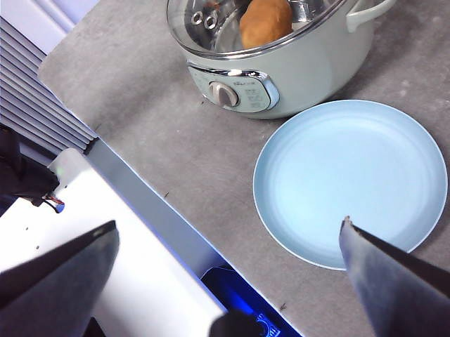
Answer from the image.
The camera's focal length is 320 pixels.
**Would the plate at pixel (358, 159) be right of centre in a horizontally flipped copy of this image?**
no

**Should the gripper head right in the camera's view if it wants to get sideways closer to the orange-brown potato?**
yes

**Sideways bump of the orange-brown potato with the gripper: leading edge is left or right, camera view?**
right

